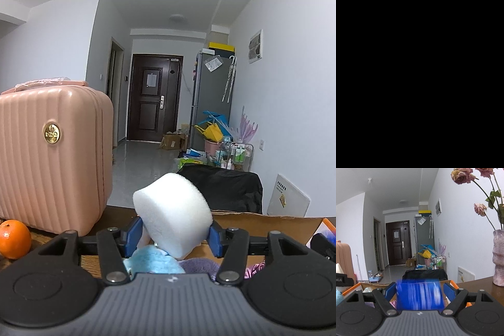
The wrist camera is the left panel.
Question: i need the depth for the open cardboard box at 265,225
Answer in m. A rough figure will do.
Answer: 0.28 m

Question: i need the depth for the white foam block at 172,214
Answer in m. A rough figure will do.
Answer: 0.12 m

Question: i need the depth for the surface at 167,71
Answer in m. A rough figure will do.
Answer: 4.08 m

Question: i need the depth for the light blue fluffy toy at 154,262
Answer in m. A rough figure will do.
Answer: 0.12 m

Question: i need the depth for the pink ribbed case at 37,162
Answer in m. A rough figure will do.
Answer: 0.22 m

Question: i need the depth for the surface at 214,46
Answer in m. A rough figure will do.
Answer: 2.48 m

